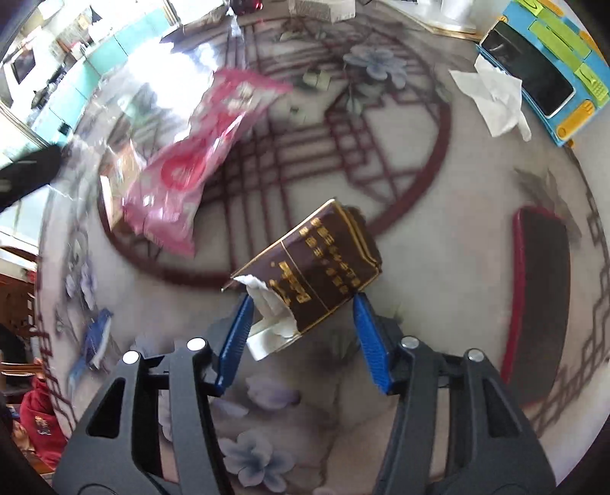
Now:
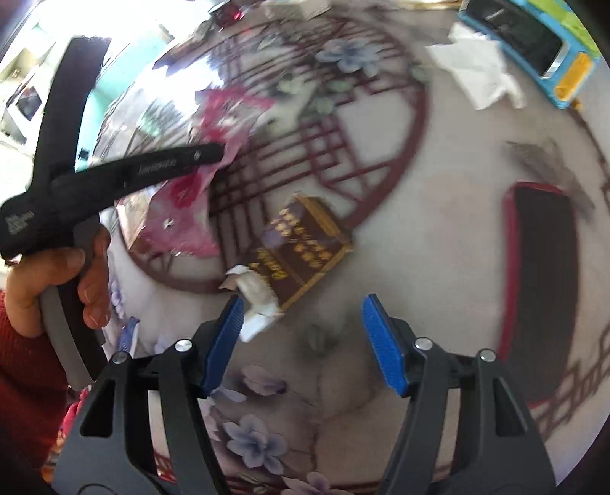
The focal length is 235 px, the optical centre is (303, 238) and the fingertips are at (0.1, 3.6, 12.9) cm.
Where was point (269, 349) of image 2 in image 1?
[280, 358]
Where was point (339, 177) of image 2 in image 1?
[368, 177]
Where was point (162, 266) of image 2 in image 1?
[148, 253]
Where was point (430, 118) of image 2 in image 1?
[451, 137]
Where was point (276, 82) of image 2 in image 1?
[300, 74]
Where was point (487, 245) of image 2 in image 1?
[497, 260]
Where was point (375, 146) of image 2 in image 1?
[403, 153]
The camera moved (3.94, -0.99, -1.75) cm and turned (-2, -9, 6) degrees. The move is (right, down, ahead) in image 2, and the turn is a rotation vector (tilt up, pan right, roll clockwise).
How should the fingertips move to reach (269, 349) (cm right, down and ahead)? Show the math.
Same point in image 1: (280, 358)
Lens distortion: noticeable, but triangulation still works here
Corrected for the turn = (280, 358) rotated by (2, 9, -6) degrees = (329, 348)
Shift in x = 329 - 269 = 60 px
Pixels from centre = 329 - 303 = 26 px
Depth = (focal length * move right - pixels from centre * move ahead) / shift = (235 * 3.94 - 26 * (-1.75)) / 60 = (925.9 - (-45.5)) / 60 = 971.4 / 60 = 16.2 cm
Right of the camera ~ -2.6 cm
Down from the camera ~ 8.4 cm
Offset = (right, down, depth) - fingertips = (-2.6, 8.4, 16.2) - (0.1, 3.6, 12.9) = (-2.7, 4.8, 3.3) cm
Between the fingers? no
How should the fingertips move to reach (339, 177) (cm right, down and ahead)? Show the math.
Same point in image 1: (368, 177)
Lens distortion: small
Corrected for the turn = (368, 177) rotated by (2, 9, -6) degrees = (403, 155)
Shift in x = 403 - 339 = 64 px
Pixels from centre = 403 - 303 = 100 px
Depth = (focal length * move right - pixels from centre * move ahead) / shift = (235 * 3.94 - 100 * (-1.75)) / 64 = (925.9 - (-175)) / 64 = 1100.9 / 64 = 17.2 cm
Right of the camera ~ 2.7 cm
Down from the camera ~ -4.6 cm
Offset = (right, down, depth) - fingertips = (2.7, -4.6, 17.2) - (0.1, 3.6, 12.9) = (2.6, -8.2, 4.3) cm
Between the fingers? no
